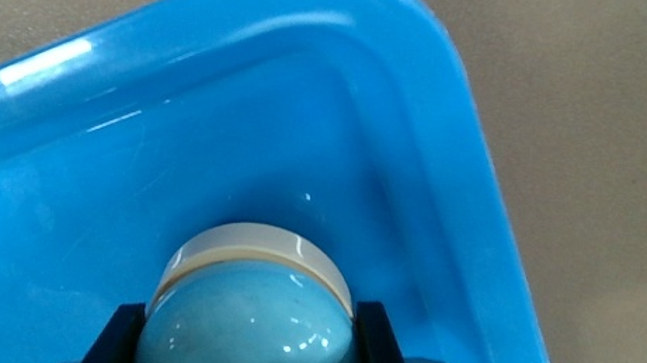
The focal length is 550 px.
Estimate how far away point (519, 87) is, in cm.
14.8
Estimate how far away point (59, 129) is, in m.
0.153
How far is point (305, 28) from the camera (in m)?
0.116
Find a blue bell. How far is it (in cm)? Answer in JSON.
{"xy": [250, 328], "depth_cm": 12.4}
